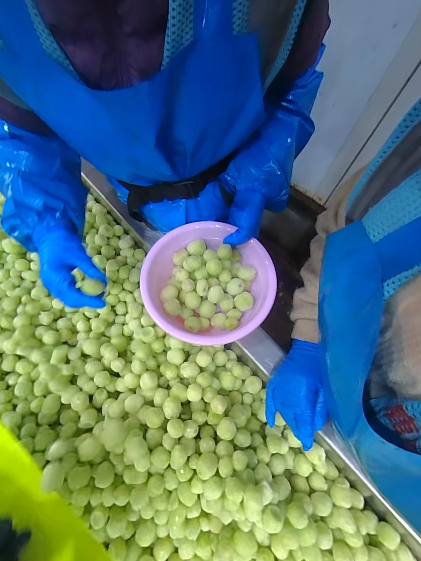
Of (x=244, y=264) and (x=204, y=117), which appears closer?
(x=204, y=117)

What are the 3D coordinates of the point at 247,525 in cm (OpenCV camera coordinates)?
(5.5, 36.6, 36.7)

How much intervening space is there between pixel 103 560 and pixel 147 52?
52.1 cm

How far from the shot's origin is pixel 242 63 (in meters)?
0.262

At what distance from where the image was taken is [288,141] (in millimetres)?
395

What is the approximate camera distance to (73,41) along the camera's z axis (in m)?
0.219

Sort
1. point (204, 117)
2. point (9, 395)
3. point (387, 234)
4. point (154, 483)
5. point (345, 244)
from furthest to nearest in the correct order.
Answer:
point (9, 395) → point (154, 483) → point (204, 117) → point (345, 244) → point (387, 234)

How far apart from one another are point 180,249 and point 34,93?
272mm

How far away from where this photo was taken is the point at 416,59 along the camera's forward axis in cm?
59.7

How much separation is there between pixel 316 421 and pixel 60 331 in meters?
0.511

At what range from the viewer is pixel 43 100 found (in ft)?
0.902

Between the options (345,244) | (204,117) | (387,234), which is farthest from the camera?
(204,117)

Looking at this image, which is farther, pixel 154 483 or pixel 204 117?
pixel 154 483

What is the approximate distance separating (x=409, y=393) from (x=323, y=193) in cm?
106.5

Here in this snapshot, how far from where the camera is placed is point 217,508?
36.5 centimetres

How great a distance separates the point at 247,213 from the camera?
1.327ft

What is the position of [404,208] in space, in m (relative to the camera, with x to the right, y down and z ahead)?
(0.156, -0.058, 0.199)

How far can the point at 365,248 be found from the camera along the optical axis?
0.230m

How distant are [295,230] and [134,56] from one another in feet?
3.818

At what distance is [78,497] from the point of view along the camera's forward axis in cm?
37.9

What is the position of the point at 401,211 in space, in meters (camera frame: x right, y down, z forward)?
(0.156, -0.056, 0.201)

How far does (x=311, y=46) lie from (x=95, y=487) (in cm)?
70.5

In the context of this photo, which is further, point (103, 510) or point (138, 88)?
point (103, 510)
